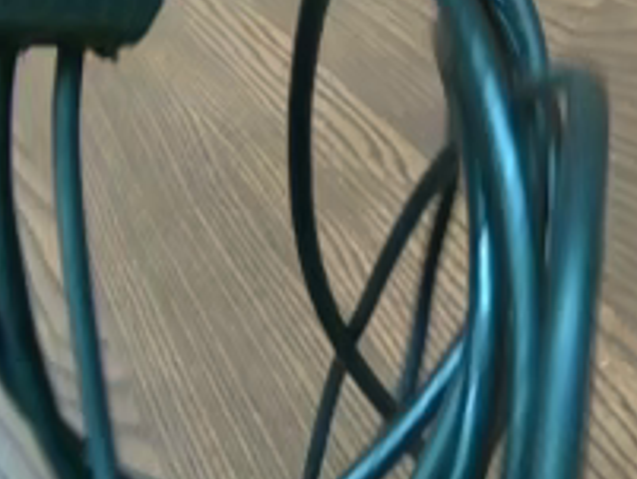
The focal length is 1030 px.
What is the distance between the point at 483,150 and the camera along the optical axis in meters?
0.12

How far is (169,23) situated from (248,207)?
0.748 feet

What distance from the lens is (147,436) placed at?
1.297 feet

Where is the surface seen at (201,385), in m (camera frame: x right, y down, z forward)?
(-0.047, 0.058, 0.406)

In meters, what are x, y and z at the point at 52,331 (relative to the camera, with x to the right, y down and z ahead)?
(-0.121, 0.042, 0.463)

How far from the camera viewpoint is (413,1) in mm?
571

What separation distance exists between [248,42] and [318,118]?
4.25 inches

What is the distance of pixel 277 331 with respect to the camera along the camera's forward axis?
1.354 ft

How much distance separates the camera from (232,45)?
60.8 centimetres

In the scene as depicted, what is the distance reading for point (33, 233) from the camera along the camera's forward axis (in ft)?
1.75

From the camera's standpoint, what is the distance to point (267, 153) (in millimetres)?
509

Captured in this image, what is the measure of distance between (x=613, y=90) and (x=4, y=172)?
0.36 m

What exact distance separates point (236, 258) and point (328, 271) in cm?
4.9

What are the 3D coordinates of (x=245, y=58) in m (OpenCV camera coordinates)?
(-0.042, -0.103, 0.590)

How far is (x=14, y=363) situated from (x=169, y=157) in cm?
39.8

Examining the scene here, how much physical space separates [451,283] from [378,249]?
0.04 metres

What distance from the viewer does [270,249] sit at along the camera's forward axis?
45.5 cm

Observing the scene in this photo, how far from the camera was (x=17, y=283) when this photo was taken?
146mm
